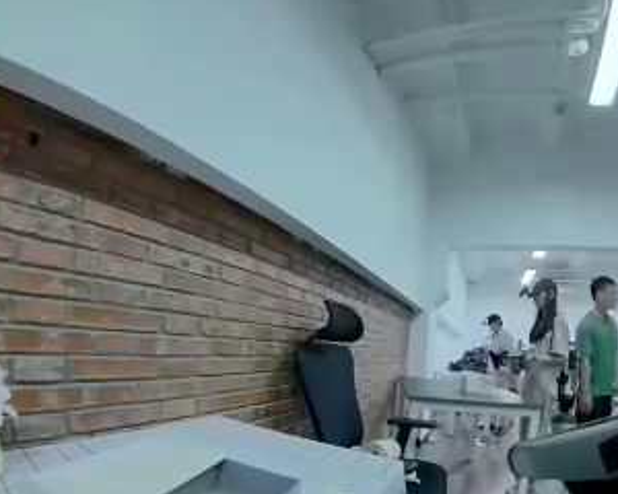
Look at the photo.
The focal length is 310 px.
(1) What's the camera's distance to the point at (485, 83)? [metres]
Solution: I'd estimate 2.206 metres.
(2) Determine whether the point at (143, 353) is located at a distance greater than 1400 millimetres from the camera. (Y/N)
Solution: N
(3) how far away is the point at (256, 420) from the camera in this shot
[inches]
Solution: It's about 39.6 inches away.
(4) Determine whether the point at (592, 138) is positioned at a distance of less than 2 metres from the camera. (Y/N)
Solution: N
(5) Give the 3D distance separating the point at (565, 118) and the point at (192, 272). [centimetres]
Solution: About 307.1 centimetres apart.
